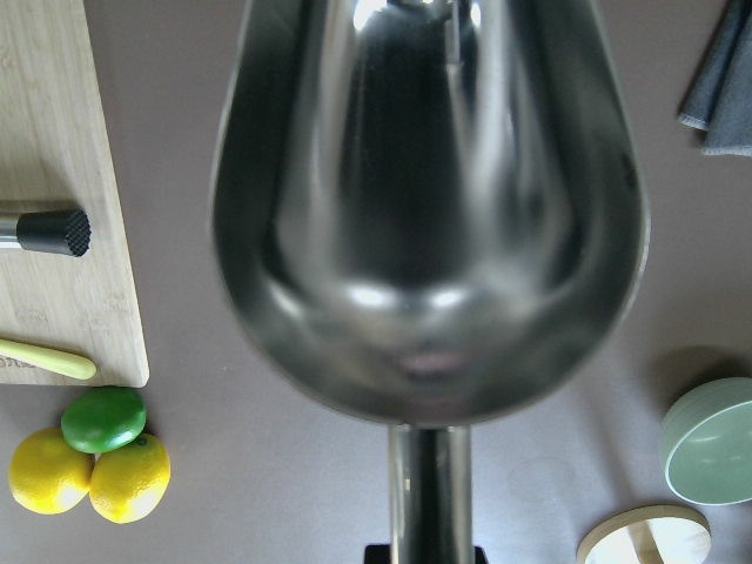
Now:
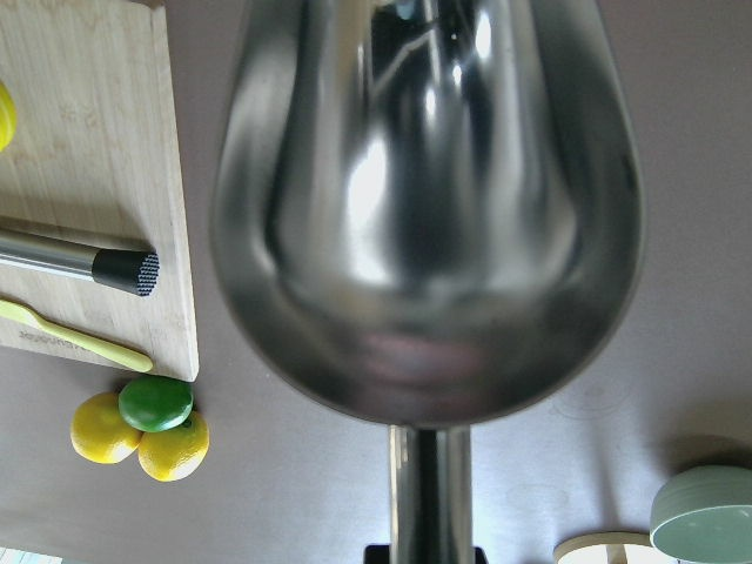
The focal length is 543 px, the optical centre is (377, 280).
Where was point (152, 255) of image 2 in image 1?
[81, 213]
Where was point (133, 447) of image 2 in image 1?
[83, 489]
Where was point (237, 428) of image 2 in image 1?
[202, 453]
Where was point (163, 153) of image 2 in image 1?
[82, 86]
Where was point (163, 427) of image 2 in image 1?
[114, 443]
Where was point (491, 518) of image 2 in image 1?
[500, 522]
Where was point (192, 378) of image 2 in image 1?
[142, 382]
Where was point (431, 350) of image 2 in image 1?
moved
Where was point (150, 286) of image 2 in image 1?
[82, 244]
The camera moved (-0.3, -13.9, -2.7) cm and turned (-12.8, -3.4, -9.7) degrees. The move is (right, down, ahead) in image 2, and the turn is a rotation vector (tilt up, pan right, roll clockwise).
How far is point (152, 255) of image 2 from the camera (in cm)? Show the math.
Same point in image 1: (81, 213)
Lens distortion: small
With the camera's turn undone = (81, 213) rotated by (12.8, 3.4, 9.7) degrees = (130, 39)
Parallax in y = 39 − 255 = -216 px
Pixels from centre = 39 − 280 = -241 px
Depth = (focal length × move down − pixels from centre × move ahead) / parallax = (543 × (-13.9) − (-241) × (-2.7)) / (-216) = (-7547.7 − 650.7) / (-216) = -8198.4 / (-216) = 38.0 cm
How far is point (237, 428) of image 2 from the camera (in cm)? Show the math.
Same point in image 1: (202, 453)
Lens distortion: small
With the camera's turn undone = (202, 453) rotated by (12.8, 3.4, 9.7) degrees = (228, 298)
Parallax in y = 298 − 428 = -130 px
Pixels from centre = 298 − 280 = 18 px
Depth = (focal length × move down − pixels from centre × move ahead) / parallax = (543 × (-13.9) − 18 × (-2.7)) / (-130) = (-7547.7 − (-48.6)) / (-130) = -7499.1 / (-130) = 57.7 cm
